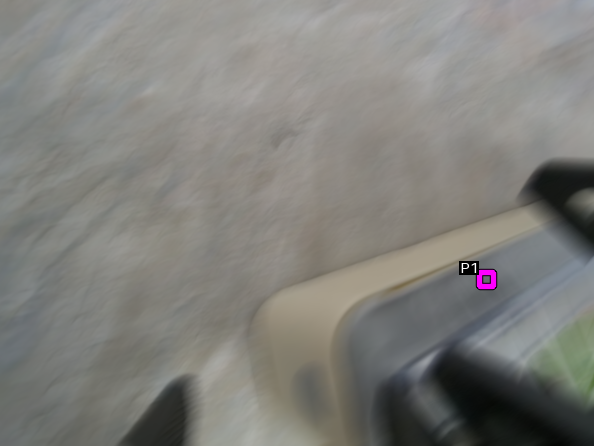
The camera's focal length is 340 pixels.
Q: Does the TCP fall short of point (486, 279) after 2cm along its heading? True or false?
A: True
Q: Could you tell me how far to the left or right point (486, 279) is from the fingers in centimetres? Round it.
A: Right 8cm
